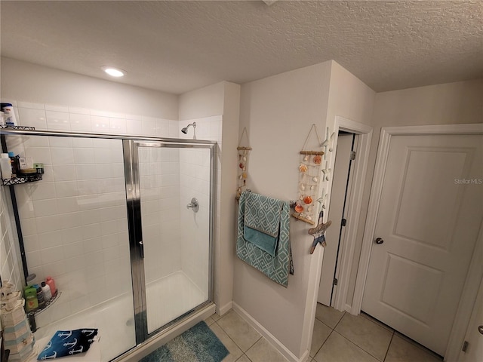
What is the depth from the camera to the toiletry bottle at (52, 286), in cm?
170.0
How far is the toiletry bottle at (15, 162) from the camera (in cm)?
139.0
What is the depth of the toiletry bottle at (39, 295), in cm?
159.9
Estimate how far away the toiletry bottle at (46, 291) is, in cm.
164.0
